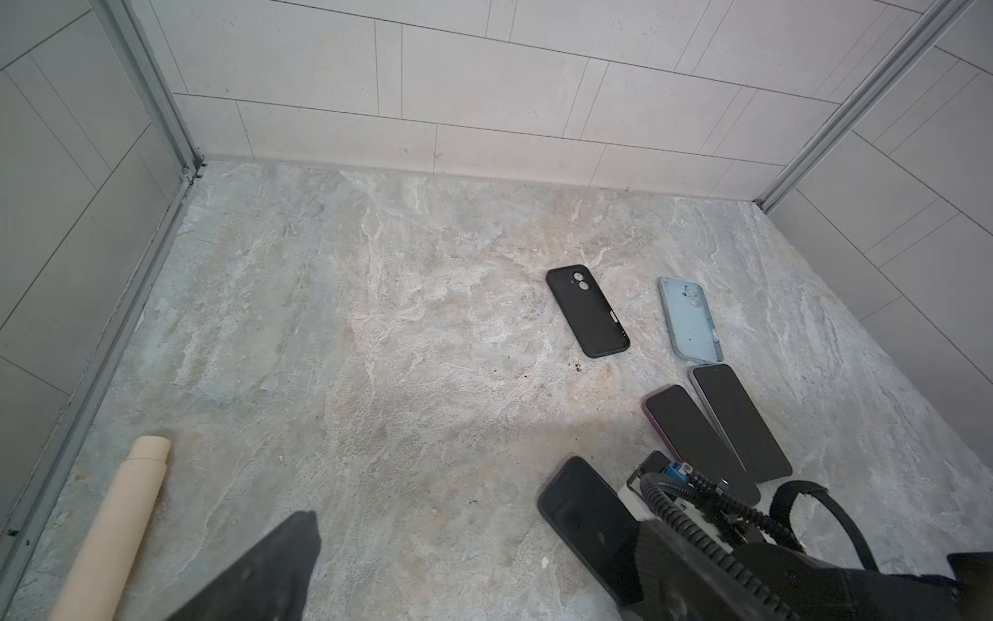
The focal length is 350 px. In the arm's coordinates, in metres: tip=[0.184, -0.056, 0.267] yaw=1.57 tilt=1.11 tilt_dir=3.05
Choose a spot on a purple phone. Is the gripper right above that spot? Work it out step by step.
Purple phone: at (693, 430)
Going straight down, the gripper lands at: (421, 585)
Gap right in the image ≈ 0.324 m
Gap up in the image ≈ 0.147 m
Image right, in the arm's axes = (cos(yaw), sin(yaw)) = (cos(1.57), sin(1.57)) = (0.001, 1.000)
Image up, in the arm's axes = (-sin(yaw), cos(yaw)) = (-1.000, 0.001)
Move = gap right × image right + gap up × image up = 0.324 × (0.001, 1.000) + 0.147 × (-1.000, 0.001) = (-0.147, 0.324) m
Goal = tip + move = (0.184, -0.056) + (-0.147, 0.324) = (0.037, 0.268) m
Length of the move = √((-0.147)² + 0.324²) = 0.356 m
Lined up (within 0.02 m)? 0.356 ≥ 0.02, so no
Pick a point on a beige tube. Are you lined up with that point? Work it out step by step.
Beige tube: at (115, 527)
Going straight down, the gripper lands at: (421, 585)
Gap right in the image ≈ -0.236 m
Gap up in the image ≈ 0.034 m
Image right, in the arm's axes = (cos(yaw), sin(yaw)) = (cos(1.57), sin(1.57)) = (0.001, 1.000)
Image up, in the arm's axes = (-sin(yaw), cos(yaw)) = (-1.000, 0.001)
Move = gap right × image right + gap up × image up = -0.236 × (0.001, 1.000) + 0.034 × (-1.000, 0.001) = (-0.034, -0.236) m
Goal = tip + move = (0.184, -0.056) + (-0.034, -0.236) = (0.150, -0.292) m
Length of the move = √((-0.034)² + (-0.236)²) = 0.238 m
Lined up (within 0.02 m)? 0.238 ≥ 0.02, so no
